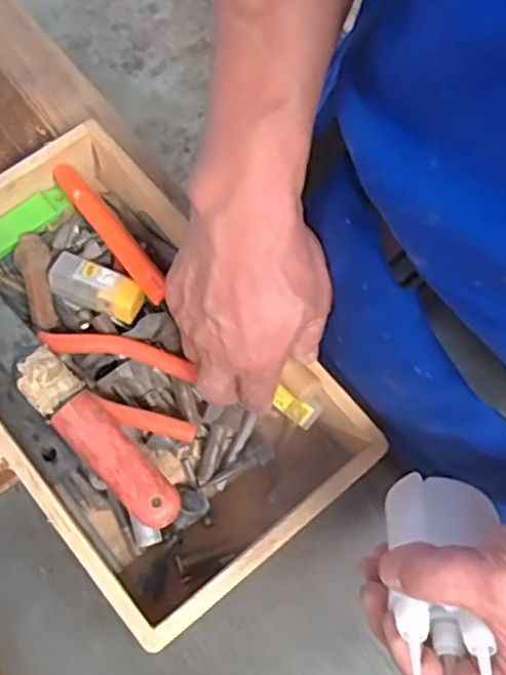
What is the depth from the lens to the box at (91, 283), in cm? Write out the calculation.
Edge pixels: (48, 270), (142, 308)
Physical size parallel to the image plane ≈ 7.3 cm
Apparent size = √((142 - 48)² + (308 - 270)²) = 101 px
Focal length ≈ 690 px
Distance = focal length · physical size / apparent size = 690 · 7.3 / 101 = 49.9 cm
